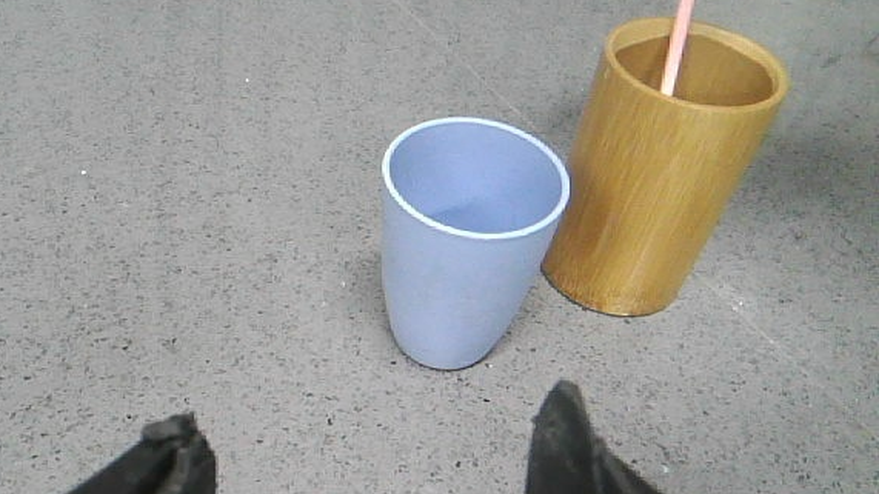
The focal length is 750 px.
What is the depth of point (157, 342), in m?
0.377
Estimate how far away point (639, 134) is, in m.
0.335
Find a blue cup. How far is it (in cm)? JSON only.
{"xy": [464, 262], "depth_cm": 30.0}
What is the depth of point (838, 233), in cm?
47.3
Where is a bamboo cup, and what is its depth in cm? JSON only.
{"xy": [656, 183], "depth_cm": 34.6}
